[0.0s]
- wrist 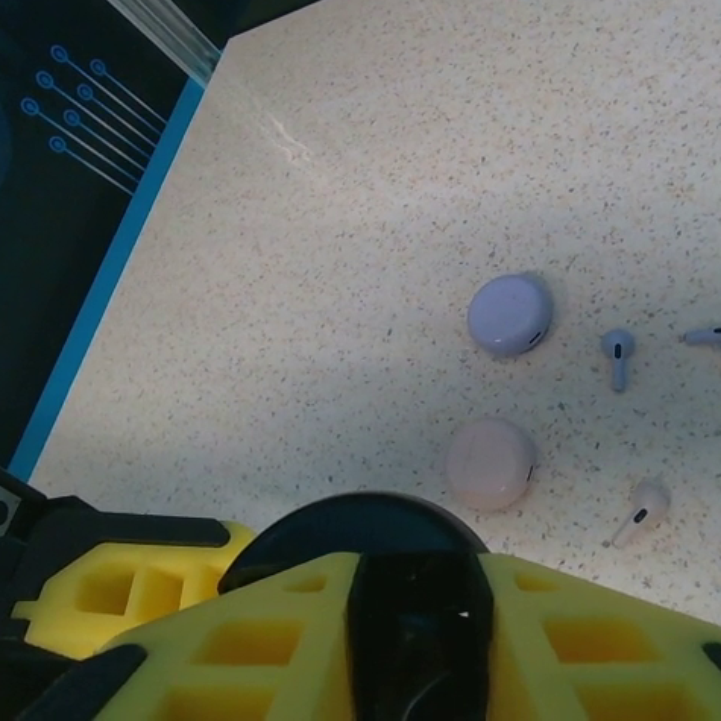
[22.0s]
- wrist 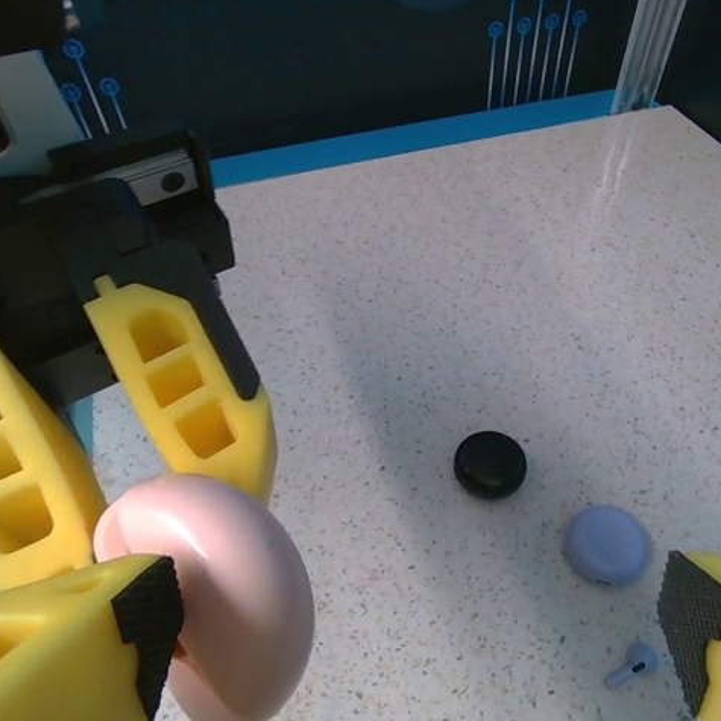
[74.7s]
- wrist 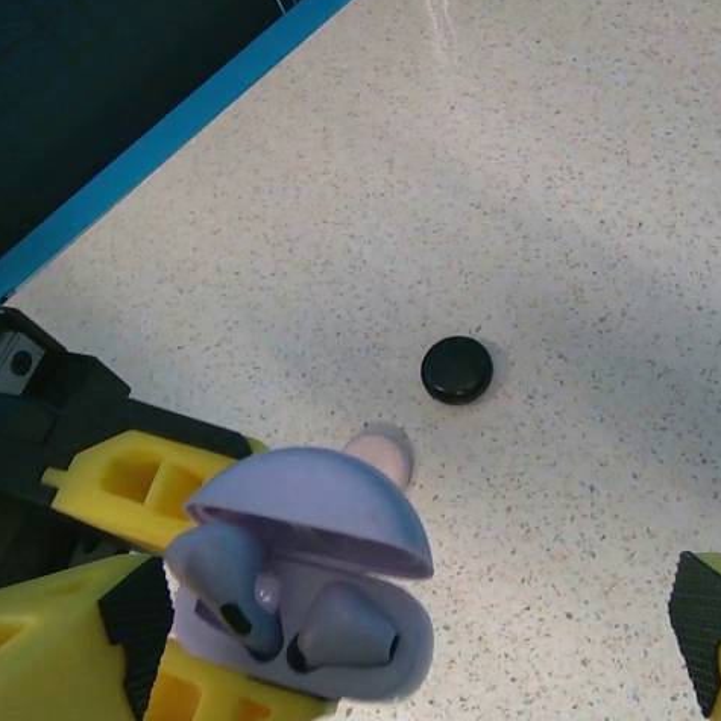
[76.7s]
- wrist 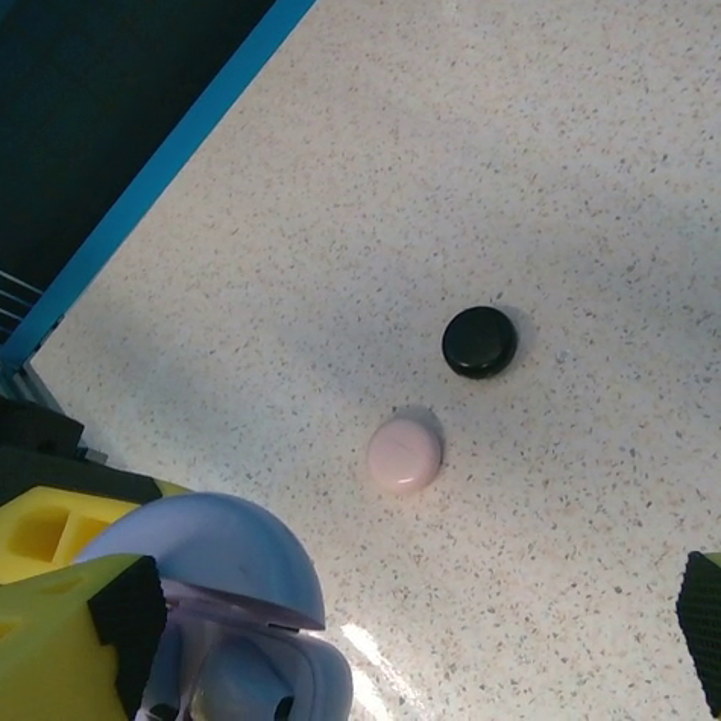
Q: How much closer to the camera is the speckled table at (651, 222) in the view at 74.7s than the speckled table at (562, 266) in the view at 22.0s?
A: 4.7 inches.
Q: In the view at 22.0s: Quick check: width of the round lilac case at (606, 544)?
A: 2.0 inches.
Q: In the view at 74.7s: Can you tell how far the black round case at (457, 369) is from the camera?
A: 15.6 inches.
